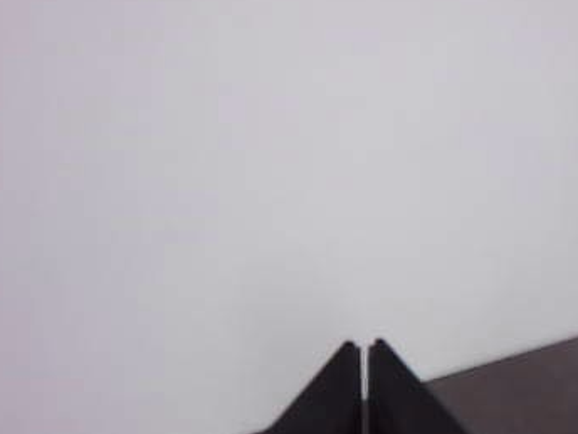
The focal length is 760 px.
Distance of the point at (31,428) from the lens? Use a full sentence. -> From the viewpoint of this photo, the point at (31,428) is 30.6 in away.
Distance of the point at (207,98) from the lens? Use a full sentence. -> From the viewpoint of this photo, the point at (207,98) is 27.8 in away.
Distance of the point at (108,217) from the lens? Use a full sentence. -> From the viewpoint of this photo, the point at (108,217) is 28.6 in away.
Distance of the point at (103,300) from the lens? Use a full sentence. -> From the viewpoint of this photo, the point at (103,300) is 29.5 in away.
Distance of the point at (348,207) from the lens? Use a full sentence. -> From the viewpoint of this photo, the point at (348,207) is 29.7 in away.
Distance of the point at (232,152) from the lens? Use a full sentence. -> From the viewpoint of this photo, the point at (232,152) is 28.5 in away.
